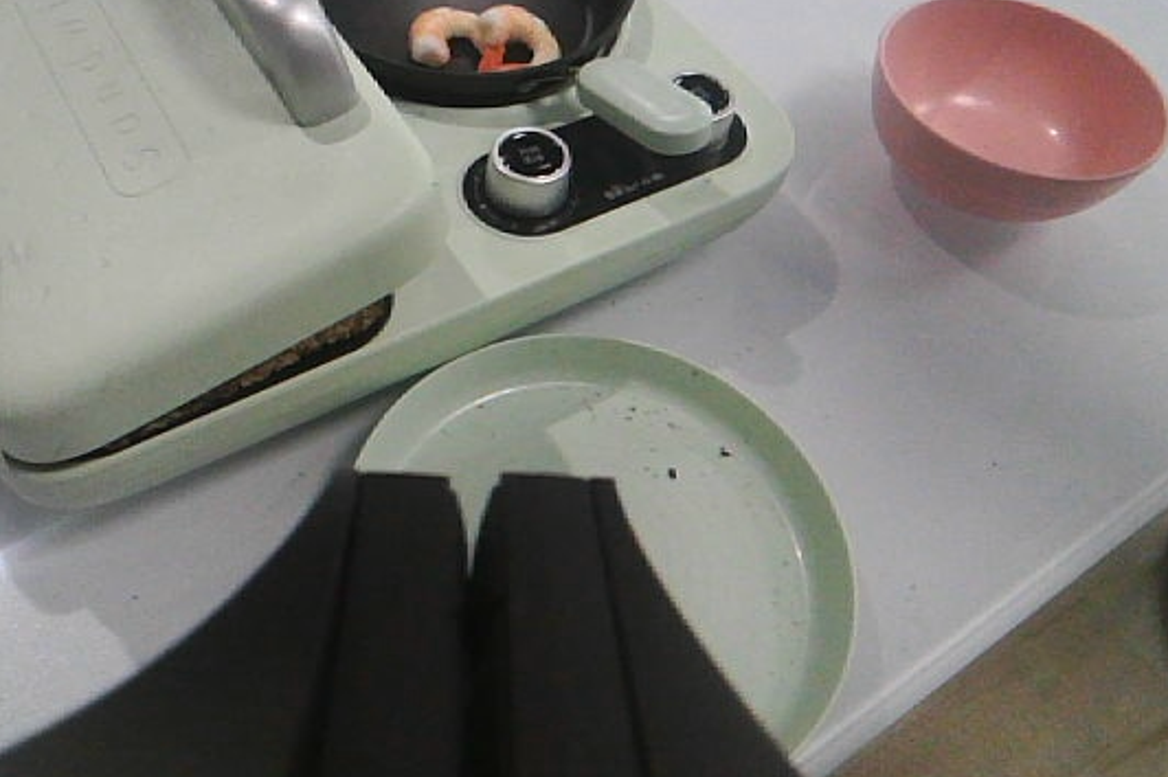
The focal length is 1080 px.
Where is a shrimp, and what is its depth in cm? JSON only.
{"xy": [438, 27], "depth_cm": 50.0}
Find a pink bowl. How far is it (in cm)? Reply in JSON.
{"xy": [1013, 113], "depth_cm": 53.7}
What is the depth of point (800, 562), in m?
0.406
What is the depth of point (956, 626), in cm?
40.2
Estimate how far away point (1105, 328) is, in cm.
49.7
